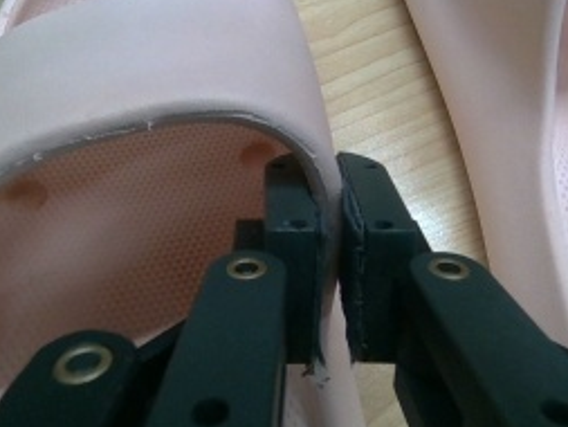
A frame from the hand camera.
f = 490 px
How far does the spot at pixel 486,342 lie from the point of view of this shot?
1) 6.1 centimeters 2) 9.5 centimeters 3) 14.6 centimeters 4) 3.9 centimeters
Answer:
1) 6.1 centimeters
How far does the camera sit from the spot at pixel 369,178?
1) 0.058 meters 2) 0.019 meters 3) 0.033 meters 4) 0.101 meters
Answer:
4) 0.101 meters
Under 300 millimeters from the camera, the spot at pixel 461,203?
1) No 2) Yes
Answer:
2) Yes
